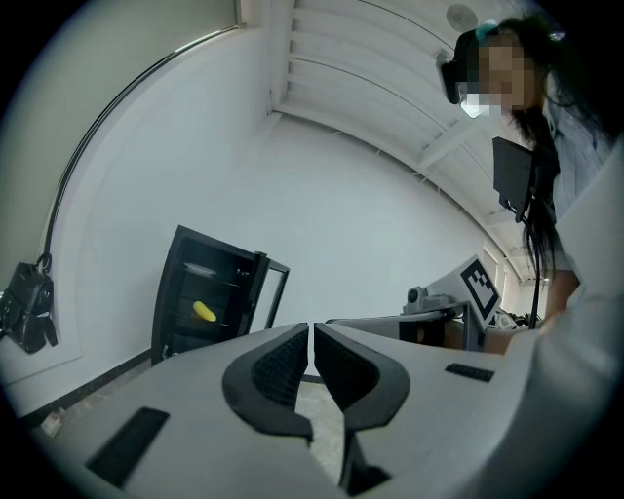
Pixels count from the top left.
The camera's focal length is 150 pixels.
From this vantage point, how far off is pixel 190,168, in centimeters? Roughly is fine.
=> 75 cm
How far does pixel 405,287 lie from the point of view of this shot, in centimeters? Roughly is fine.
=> 144 cm
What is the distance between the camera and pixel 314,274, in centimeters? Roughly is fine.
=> 131 cm
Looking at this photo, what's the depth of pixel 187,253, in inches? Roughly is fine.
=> 23 in
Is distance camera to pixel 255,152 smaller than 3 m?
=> yes
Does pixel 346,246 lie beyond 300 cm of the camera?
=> no
